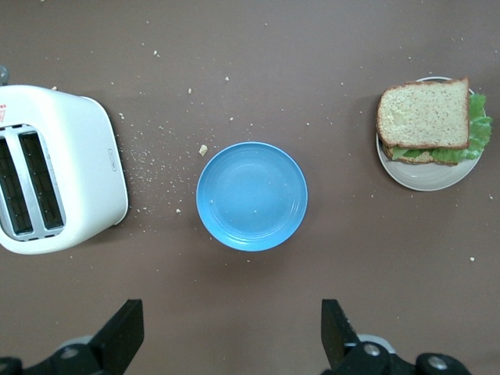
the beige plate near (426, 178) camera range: 55.8 centimetres.
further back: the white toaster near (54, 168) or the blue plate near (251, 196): The blue plate.
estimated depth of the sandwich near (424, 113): 49.5 centimetres.
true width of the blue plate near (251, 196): 19.9 centimetres.
